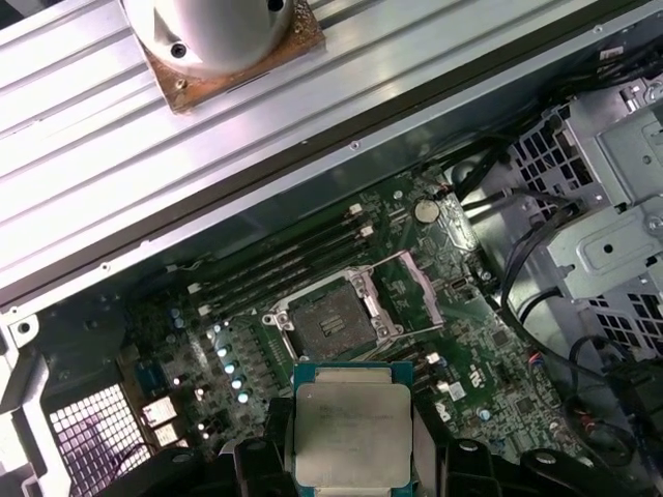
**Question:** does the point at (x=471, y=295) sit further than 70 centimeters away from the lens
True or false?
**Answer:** False

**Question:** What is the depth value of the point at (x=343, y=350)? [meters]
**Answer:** It's roughly 0.341 meters from the lens.

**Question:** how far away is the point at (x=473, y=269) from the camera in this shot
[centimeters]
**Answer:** That's 34.7 centimeters.

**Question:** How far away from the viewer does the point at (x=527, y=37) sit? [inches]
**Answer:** Close to 8.1 inches.

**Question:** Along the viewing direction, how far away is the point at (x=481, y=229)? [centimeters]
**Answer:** Depth: 36.3 centimeters.

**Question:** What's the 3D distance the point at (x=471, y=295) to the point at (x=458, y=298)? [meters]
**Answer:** Around 0.011 meters, point to point.

